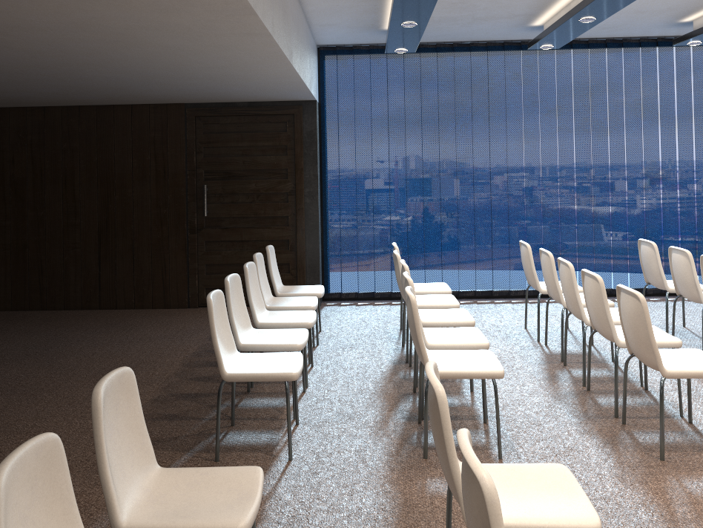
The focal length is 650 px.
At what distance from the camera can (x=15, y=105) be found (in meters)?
7.51

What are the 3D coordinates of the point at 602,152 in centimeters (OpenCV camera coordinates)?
(305, -134, 781)

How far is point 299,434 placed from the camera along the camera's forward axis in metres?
4.20

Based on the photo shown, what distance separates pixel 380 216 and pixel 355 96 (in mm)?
1504

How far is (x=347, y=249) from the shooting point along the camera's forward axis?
8037mm

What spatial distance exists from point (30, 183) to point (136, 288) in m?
1.80

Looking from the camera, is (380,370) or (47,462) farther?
(380,370)

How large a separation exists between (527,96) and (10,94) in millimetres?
5796

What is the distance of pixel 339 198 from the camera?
7.97 m

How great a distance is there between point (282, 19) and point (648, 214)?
5.48 meters

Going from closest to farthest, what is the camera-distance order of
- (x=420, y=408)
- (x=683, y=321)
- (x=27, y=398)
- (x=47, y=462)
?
1. (x=47, y=462)
2. (x=420, y=408)
3. (x=27, y=398)
4. (x=683, y=321)

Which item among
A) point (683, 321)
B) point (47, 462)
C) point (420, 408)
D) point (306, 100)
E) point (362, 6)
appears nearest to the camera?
point (47, 462)

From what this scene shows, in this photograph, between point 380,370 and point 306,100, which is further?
point 306,100

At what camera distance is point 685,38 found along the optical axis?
21.9 ft

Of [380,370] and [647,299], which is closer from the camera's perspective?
[380,370]

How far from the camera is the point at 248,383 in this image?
495cm

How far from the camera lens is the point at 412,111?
25.5ft

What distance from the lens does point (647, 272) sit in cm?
634

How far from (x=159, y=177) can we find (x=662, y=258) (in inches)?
245

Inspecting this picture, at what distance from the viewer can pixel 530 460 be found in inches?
149

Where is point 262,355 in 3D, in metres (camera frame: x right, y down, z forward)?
(-0.56, 0.56, 4.19)

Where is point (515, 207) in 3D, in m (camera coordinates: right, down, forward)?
(1.99, -0.69, 7.92)

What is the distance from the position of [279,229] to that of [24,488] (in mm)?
6073
